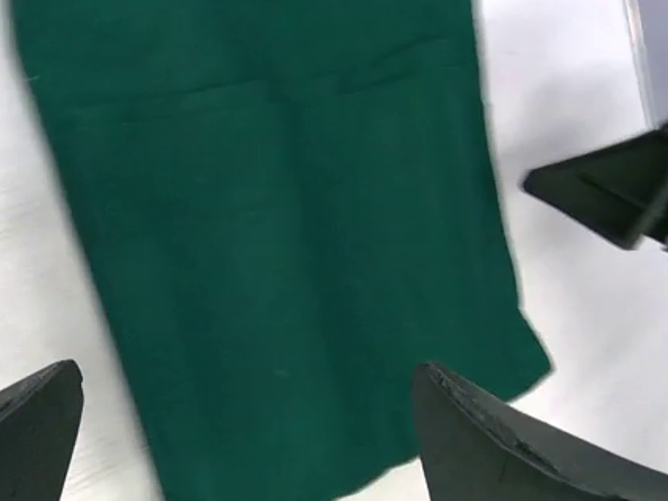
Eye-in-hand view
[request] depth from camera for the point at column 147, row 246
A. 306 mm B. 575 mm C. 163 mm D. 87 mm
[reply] A
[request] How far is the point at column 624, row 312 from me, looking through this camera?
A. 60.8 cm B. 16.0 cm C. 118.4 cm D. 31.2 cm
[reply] A
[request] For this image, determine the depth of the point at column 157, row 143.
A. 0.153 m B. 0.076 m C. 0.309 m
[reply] C
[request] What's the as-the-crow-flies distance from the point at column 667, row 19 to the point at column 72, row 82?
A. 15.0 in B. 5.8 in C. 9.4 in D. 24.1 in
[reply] D
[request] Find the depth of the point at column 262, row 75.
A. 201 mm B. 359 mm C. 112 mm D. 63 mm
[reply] B
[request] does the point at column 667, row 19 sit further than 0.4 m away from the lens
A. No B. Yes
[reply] B
